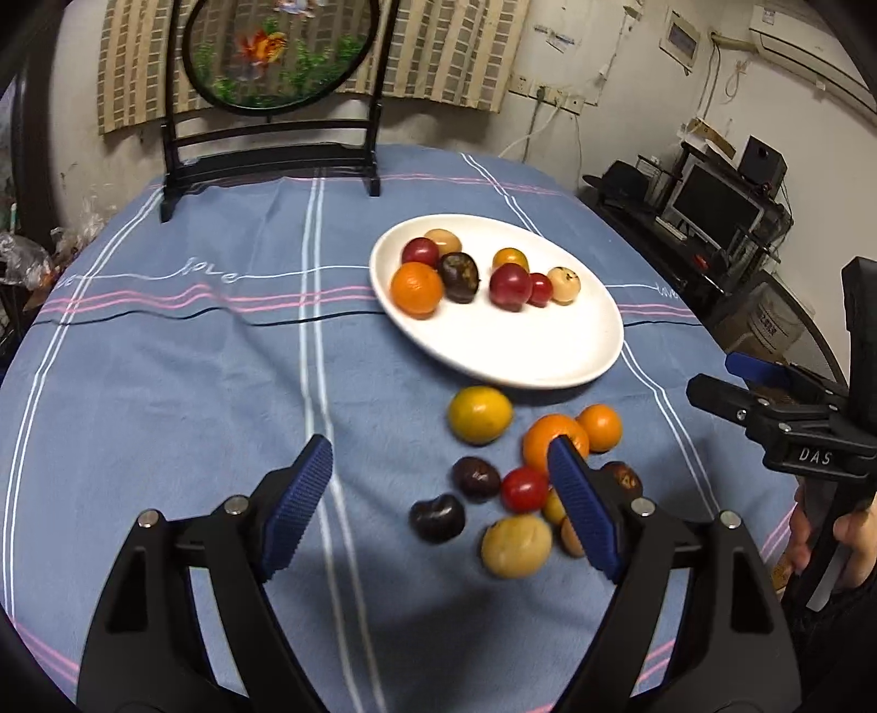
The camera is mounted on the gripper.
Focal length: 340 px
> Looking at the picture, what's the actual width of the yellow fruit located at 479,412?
0.040 m.
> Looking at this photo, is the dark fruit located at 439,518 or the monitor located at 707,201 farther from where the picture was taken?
The monitor.
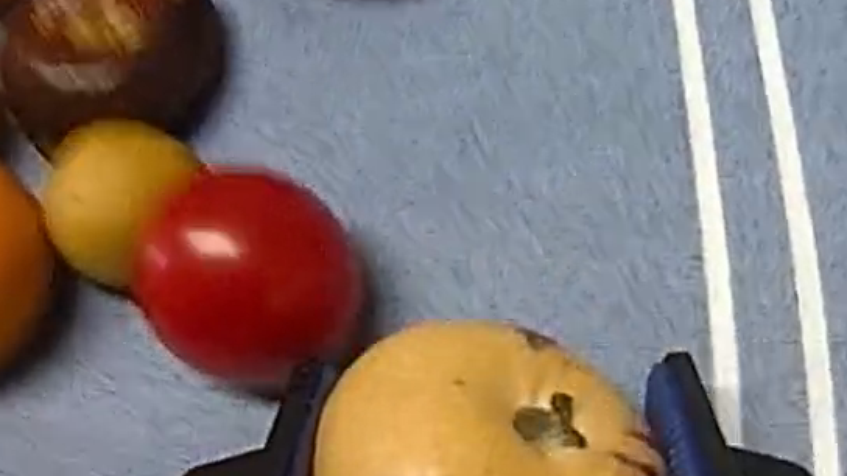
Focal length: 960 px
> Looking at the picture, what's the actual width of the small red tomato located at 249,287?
0.031 m.
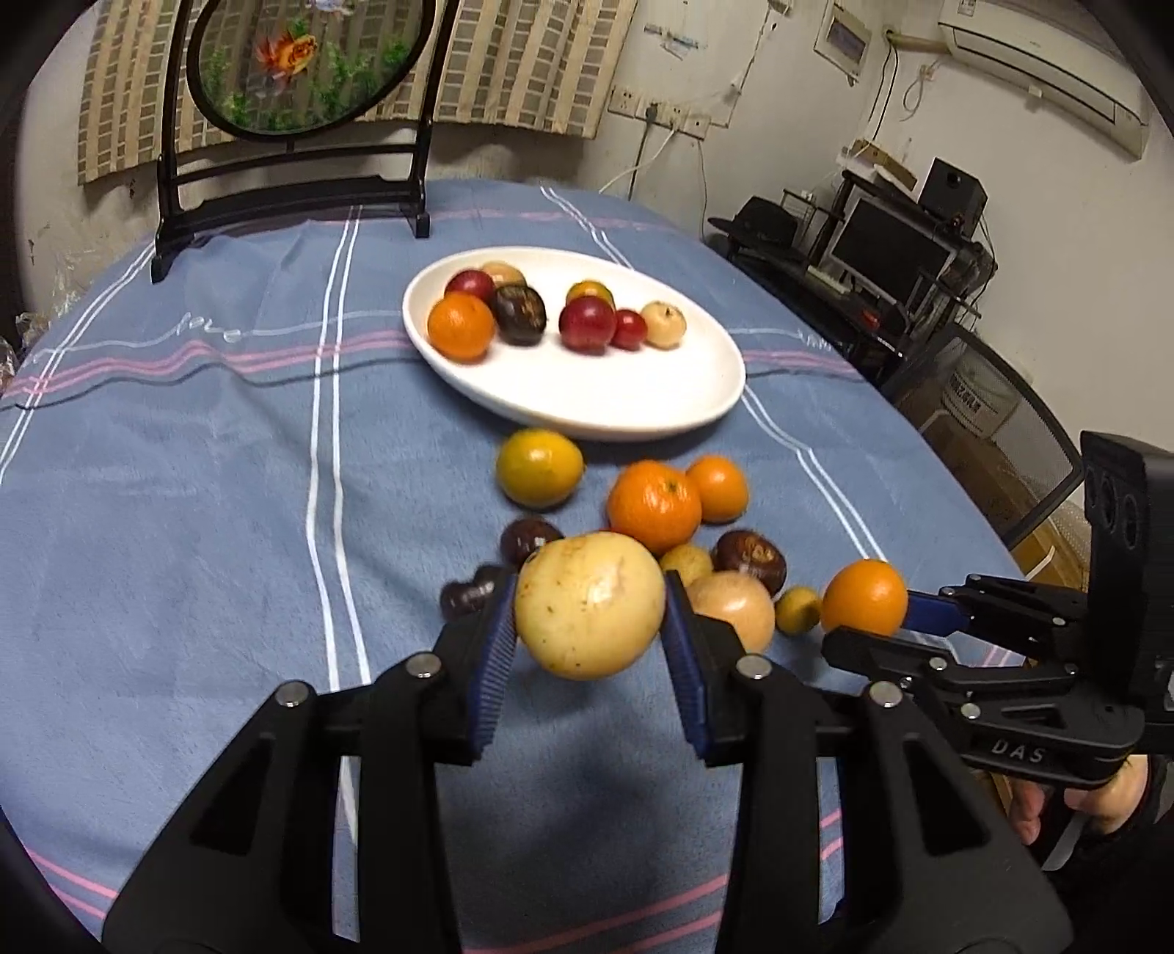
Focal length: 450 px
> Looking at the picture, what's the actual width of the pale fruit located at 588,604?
0.037 m.
